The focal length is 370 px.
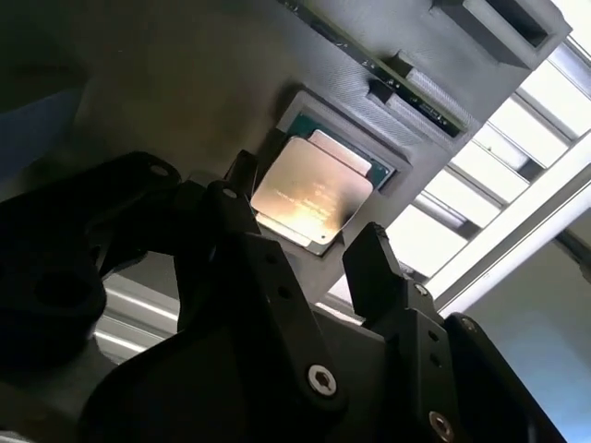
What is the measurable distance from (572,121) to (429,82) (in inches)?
3.52

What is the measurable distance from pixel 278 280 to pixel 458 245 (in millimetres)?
147

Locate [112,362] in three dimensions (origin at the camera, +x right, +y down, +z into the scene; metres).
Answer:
(-0.032, 0.025, 0.064)

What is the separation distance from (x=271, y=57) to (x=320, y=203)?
6.1cm

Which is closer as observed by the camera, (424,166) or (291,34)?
(291,34)

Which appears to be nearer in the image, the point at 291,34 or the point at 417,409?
the point at 417,409

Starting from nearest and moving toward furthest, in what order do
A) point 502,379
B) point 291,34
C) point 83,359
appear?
point 83,359 → point 502,379 → point 291,34

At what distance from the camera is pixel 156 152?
158 mm

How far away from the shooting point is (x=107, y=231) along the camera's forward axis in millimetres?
83

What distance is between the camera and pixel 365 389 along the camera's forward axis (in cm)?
7.4

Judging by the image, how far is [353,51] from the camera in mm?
128

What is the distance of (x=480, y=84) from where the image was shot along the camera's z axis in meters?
0.14

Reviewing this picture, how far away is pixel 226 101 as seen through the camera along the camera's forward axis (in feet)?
0.48

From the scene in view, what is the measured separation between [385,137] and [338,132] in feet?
0.08

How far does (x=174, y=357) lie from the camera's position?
6.5cm

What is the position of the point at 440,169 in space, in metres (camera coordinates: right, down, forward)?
(0.066, -0.023, 0.165)

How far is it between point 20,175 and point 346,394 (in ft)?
0.57

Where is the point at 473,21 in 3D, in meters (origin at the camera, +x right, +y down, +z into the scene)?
(0.058, -0.065, 0.117)

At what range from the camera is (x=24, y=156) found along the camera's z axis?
0.404 ft

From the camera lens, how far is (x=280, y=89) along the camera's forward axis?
145 mm

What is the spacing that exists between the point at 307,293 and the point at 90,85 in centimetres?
14.0

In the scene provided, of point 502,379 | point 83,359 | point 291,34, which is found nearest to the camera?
point 83,359

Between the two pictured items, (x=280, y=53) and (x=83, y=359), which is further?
(x=280, y=53)
